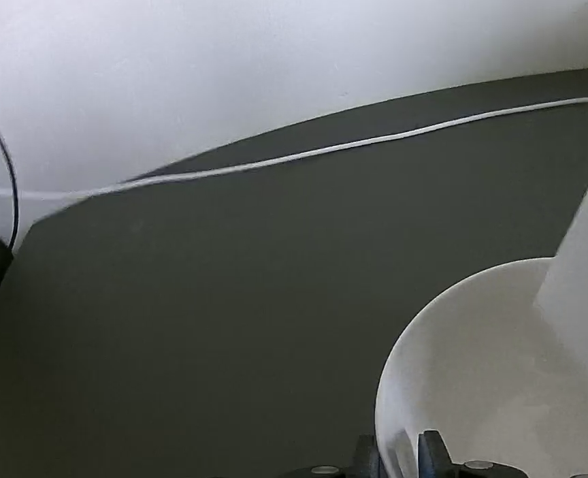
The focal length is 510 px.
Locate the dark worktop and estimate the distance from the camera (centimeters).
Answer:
(188, 324), 34.3 centimeters

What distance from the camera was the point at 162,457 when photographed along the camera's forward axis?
0.264m

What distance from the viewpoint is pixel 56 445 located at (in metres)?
0.300

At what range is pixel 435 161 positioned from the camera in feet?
1.301

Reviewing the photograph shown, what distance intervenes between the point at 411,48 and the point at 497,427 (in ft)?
1.402

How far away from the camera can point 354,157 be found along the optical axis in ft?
1.442

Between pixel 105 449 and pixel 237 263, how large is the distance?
0.163 m

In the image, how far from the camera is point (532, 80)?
46.8 centimetres

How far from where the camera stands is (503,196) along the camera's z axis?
1.106 feet

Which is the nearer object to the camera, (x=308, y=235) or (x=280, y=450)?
(x=280, y=450)

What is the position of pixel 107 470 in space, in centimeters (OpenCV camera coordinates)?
(-11.8, 13.1, 27.0)

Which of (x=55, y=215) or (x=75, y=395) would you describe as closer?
(x=75, y=395)

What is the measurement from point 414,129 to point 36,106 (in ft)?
1.510

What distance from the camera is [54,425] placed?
12.36 inches

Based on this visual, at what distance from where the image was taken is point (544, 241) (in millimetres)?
293

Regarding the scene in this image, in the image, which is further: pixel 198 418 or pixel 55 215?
pixel 55 215

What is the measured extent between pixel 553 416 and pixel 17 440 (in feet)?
1.154

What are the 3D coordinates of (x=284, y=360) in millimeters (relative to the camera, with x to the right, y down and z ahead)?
(-7, 70, 290)
